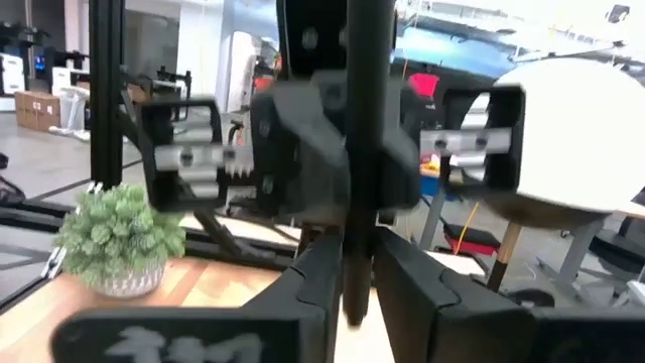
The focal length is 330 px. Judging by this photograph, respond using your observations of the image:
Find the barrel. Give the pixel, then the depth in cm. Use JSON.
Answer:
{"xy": [365, 151], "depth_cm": 9.4}

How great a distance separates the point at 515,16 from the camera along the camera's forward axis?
4.23 m

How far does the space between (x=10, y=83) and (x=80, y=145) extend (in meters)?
1.33

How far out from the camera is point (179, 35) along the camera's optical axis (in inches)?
187.64

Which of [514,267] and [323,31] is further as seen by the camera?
[514,267]

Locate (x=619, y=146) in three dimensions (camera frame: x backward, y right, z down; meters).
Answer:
(-0.315, 0.288, -0.035)

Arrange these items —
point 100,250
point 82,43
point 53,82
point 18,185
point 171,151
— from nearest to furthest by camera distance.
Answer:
point 171,151 < point 100,250 < point 18,185 < point 53,82 < point 82,43

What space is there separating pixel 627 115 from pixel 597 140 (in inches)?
1.49

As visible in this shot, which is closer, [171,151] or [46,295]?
[171,151]

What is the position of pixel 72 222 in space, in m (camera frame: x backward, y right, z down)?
(-0.397, -0.310, 0.048)

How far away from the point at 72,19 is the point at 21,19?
497 millimetres

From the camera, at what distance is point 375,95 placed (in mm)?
87

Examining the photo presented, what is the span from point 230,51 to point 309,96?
5333 mm

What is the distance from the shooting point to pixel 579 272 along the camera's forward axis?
264.1 cm

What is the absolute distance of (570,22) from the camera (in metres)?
4.19

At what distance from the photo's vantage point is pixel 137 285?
42.1 cm

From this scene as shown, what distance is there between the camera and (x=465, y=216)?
347.0cm

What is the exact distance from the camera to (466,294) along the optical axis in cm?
6.2
